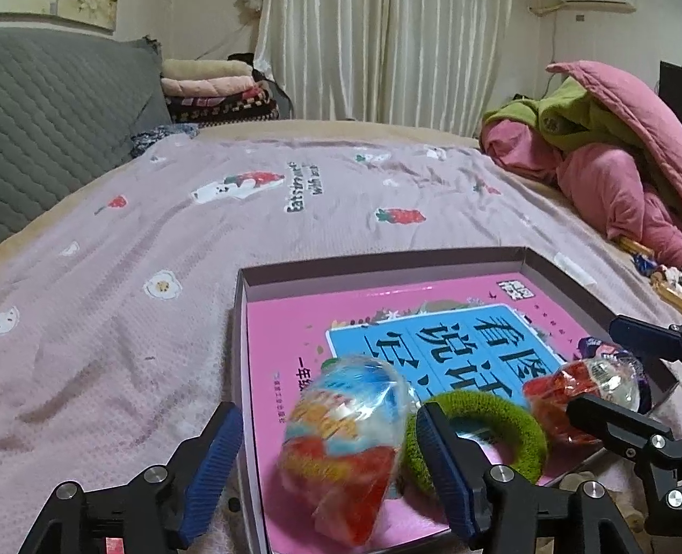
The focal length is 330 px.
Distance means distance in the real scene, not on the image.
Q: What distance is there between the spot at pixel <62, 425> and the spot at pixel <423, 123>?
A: 118.5 inches
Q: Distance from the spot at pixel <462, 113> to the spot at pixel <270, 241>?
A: 115.5 inches
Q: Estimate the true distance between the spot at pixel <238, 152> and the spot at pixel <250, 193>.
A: 13.1 inches
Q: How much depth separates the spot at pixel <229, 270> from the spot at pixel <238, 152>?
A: 17.2 inches
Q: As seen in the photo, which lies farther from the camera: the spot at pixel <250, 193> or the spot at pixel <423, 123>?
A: the spot at pixel <423, 123>
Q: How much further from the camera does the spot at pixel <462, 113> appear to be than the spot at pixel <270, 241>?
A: 88.5 inches
